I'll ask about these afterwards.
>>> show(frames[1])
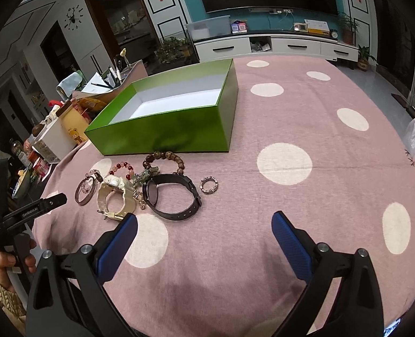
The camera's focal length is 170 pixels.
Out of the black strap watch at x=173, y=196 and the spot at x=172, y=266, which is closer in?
The spot at x=172, y=266.
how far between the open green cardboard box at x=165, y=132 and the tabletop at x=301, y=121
21.1 cm.
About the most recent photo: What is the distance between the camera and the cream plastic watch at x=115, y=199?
22.4 cm.
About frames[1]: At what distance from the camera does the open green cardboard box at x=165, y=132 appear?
21.7 cm.
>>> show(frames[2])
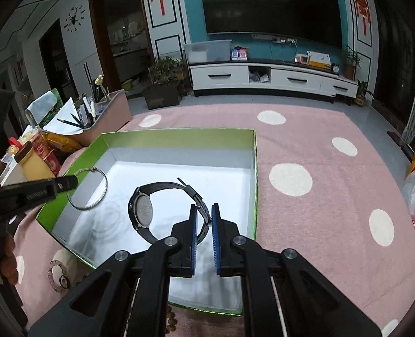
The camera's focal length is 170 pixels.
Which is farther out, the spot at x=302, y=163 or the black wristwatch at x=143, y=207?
The spot at x=302, y=163.
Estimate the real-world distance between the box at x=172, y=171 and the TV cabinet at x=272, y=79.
165.2 cm.
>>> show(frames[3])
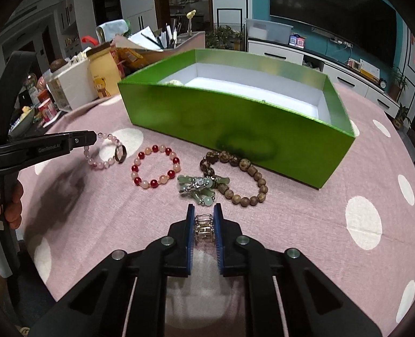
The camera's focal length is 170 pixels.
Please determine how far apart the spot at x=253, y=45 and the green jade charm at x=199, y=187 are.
181.3 cm.
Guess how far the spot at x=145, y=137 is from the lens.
21.1 cm.
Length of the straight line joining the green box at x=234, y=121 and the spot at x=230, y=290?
14.1 cm.
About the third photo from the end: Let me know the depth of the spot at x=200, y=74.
32.7 cm.
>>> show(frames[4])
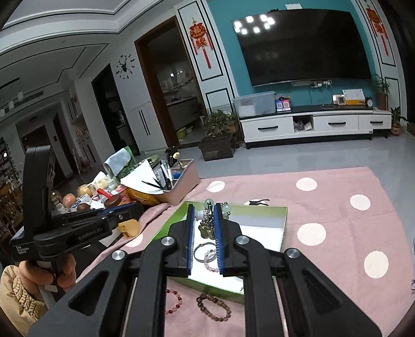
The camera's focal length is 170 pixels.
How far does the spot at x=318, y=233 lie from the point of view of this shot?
29.6 cm.
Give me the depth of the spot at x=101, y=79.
285.2 cm.
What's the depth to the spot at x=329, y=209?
33.9 cm.
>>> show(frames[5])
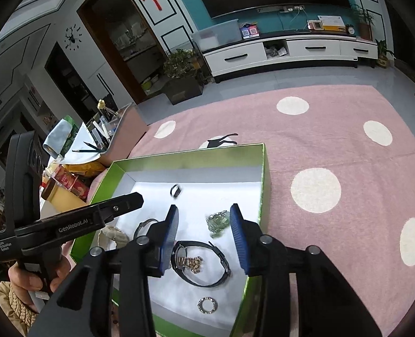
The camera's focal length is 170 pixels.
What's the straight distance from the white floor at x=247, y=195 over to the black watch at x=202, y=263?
10.8 cm.
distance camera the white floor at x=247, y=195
21.8 cm.
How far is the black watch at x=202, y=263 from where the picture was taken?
17.9 cm.
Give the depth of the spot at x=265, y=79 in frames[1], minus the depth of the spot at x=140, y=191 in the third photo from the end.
18.6 cm.
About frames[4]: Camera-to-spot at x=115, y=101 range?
351.9 cm.
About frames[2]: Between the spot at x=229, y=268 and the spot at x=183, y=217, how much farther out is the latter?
14.4 cm.
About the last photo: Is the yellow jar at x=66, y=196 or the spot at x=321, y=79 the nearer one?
The yellow jar at x=66, y=196.
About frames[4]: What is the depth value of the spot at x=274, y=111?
162.2 cm.
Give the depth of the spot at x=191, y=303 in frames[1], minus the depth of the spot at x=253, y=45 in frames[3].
-119.8 cm.
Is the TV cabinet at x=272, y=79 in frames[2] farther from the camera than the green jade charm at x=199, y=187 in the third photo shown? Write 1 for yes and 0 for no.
1
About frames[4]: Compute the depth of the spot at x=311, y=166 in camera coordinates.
126.5 cm.
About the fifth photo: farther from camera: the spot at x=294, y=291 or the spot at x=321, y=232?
The spot at x=321, y=232.
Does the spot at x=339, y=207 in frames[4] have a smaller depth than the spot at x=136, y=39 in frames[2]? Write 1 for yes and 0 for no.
1
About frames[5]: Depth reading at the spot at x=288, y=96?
32.2 cm.
